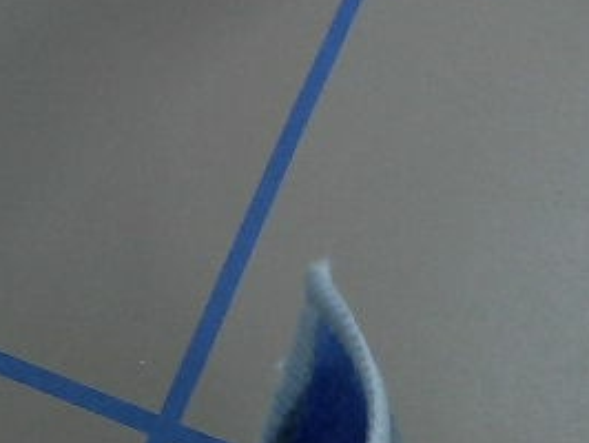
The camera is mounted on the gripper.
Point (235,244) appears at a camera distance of 48.6 centimetres.
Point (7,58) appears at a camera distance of 53.0 centimetres.
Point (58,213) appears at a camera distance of 48.6 centimetres.
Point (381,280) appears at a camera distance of 48.4 centimetres.
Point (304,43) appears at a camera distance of 55.1 centimetres.
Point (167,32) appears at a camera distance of 54.7 centimetres.
